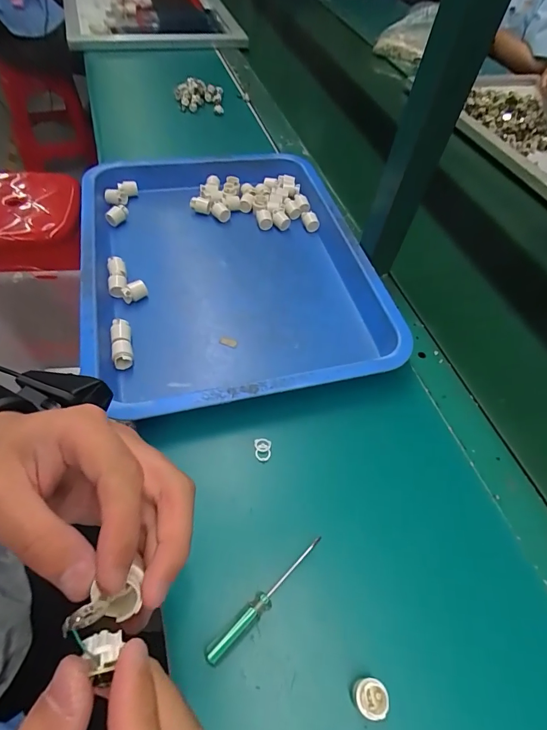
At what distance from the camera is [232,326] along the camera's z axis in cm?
45.8

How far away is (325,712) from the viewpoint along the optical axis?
276mm

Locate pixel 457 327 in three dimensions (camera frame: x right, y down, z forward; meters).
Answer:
(0.247, -0.050, 0.532)

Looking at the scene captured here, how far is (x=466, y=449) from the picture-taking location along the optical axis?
0.396 meters

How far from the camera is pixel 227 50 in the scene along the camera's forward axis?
3.453ft

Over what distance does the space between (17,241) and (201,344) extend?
0.817 meters

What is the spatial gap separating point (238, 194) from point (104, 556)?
55.9 centimetres

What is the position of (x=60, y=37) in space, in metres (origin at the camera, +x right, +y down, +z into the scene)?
(-0.910, -1.399, 1.686)

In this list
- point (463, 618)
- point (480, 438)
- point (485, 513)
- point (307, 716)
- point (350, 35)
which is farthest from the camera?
point (350, 35)

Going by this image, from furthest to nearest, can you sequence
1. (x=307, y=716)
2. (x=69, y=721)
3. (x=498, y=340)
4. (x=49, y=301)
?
(x=49, y=301), (x=498, y=340), (x=307, y=716), (x=69, y=721)

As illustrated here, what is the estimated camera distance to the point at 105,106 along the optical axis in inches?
37.51

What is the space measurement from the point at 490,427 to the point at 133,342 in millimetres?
400

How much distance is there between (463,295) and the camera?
53.5cm

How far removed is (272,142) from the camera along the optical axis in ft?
2.493

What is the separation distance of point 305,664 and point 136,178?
2.039 feet

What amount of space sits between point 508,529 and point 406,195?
35.0 cm

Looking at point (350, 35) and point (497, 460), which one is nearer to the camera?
point (497, 460)

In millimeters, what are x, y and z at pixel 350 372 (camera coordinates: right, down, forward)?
(78, 7, 397)

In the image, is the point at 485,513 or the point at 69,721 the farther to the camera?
the point at 485,513

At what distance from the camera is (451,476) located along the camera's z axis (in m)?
0.383

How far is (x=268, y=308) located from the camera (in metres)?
0.484

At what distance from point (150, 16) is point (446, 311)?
3.803ft

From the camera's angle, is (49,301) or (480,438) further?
(49,301)
